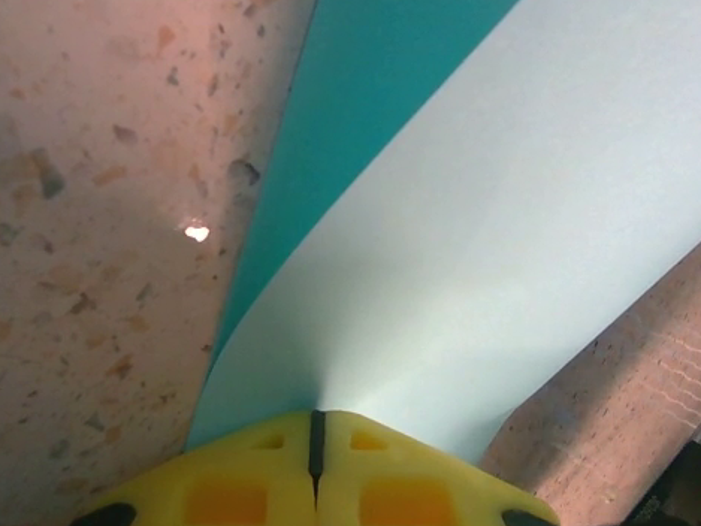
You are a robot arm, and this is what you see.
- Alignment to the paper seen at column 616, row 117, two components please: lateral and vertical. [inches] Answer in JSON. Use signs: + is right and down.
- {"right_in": 2.4, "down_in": -1.6}
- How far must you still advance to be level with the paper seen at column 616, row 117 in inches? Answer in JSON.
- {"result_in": 1.9}
